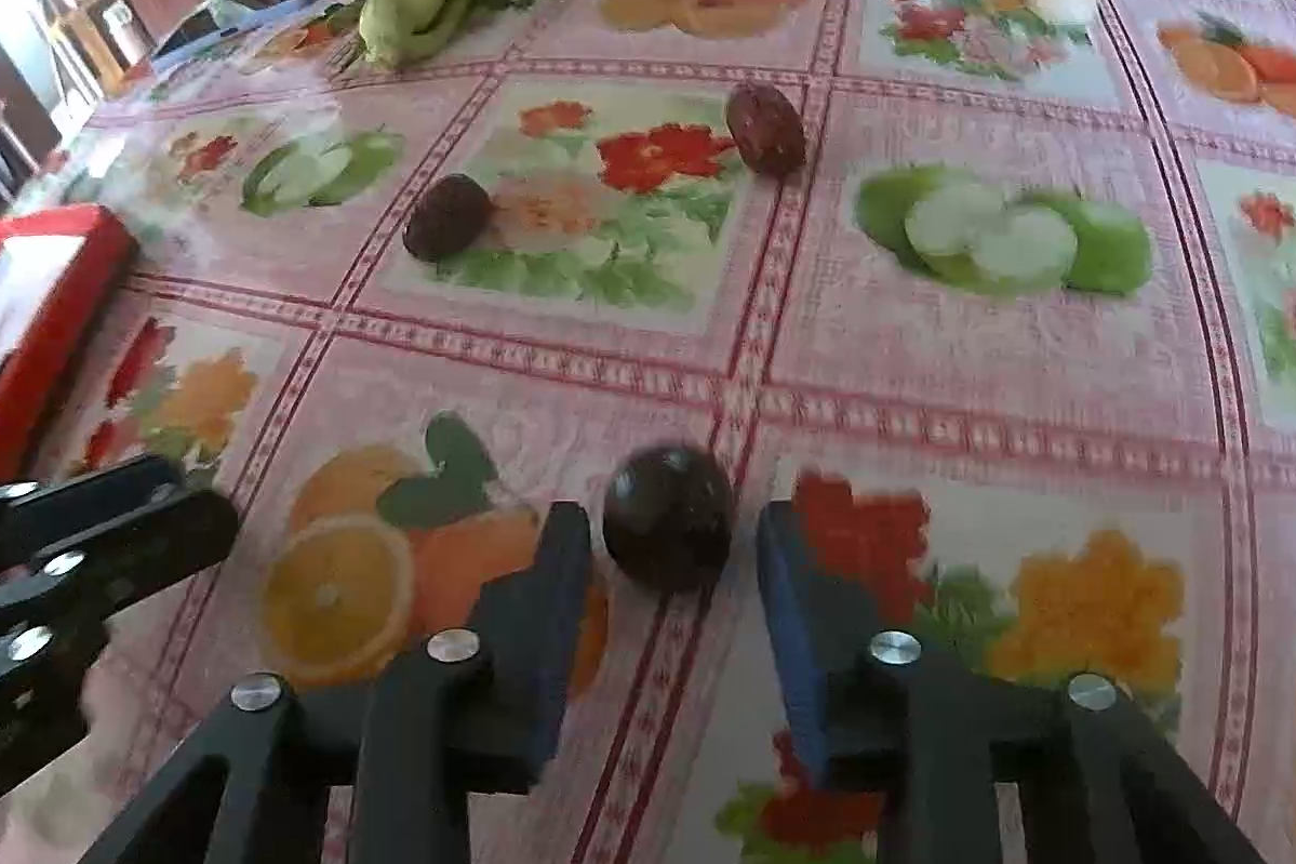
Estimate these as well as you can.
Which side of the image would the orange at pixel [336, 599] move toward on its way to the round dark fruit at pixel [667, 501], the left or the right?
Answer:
Right.
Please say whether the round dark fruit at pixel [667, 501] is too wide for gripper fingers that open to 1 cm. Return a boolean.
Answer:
True
